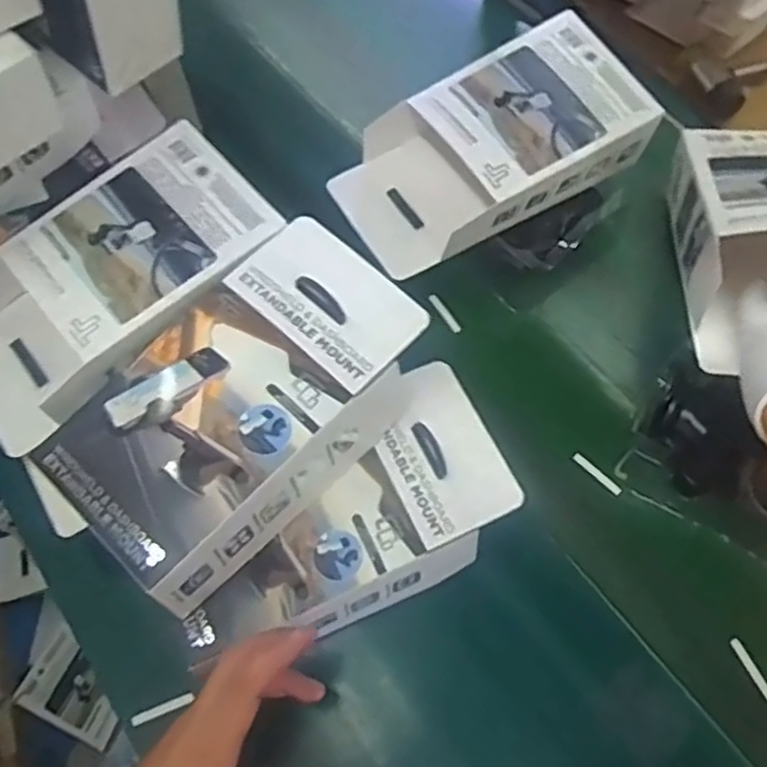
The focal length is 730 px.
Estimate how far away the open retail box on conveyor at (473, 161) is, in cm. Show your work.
Edge pixels: (352, 227), (628, 72)
Physical span: about 27.5 cm
Span in pixels = sqrt((628 - 352)^2 + (227 - 72)^2) = 317 px
Depth = focal length * physical span / span in pixels = 730 * 27.5 / 317 = 63.3 cm
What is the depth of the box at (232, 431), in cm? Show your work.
Edge pixels: (101, 543), (387, 279)
Physical span: about 26.9 cm
Span in pixels = sqrt((387 - 101)^2 + (543 - 279)^2) = 389 px
Depth = focal length * physical span / span in pixels = 730 * 26.9 / 389 = 50.5 cm
